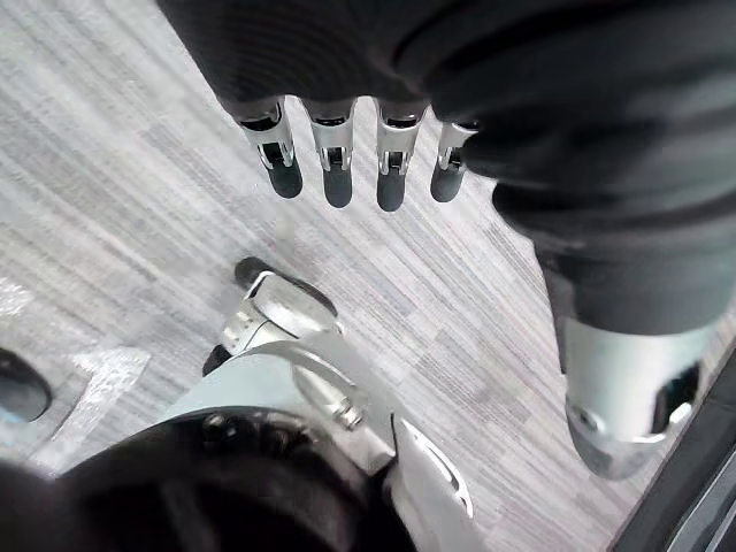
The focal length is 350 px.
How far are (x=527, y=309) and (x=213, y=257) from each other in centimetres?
63.6

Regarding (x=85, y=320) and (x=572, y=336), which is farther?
(x=85, y=320)

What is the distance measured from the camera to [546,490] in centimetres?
88.4

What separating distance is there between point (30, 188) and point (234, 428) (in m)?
0.550

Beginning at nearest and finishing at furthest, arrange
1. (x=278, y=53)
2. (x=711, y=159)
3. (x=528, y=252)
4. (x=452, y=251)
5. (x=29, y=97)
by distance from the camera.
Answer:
(x=711, y=159) < (x=278, y=53) < (x=29, y=97) < (x=452, y=251) < (x=528, y=252)

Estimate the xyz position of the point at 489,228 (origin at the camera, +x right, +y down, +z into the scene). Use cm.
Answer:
(22.4, -11.9, 70.6)

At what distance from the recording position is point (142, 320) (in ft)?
1.698

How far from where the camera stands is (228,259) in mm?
539

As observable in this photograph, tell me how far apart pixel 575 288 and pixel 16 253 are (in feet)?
2.136

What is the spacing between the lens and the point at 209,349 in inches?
21.67

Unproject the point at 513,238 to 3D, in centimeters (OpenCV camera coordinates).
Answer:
(28.2, -10.2, 73.0)

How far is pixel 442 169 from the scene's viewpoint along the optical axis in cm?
15.3

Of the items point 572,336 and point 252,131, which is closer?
point 572,336

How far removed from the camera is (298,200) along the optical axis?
0.563 meters

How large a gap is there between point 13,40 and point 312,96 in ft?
2.027

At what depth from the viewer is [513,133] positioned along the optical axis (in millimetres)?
61

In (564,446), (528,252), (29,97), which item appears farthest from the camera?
(564,446)

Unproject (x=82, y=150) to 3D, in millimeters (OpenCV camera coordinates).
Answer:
(-396, -183, 464)

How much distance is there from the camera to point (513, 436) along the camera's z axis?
816 millimetres

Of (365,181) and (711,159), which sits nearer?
(711,159)

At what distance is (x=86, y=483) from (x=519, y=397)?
0.840m

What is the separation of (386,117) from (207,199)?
0.473 metres

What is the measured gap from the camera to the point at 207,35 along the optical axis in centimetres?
6.9
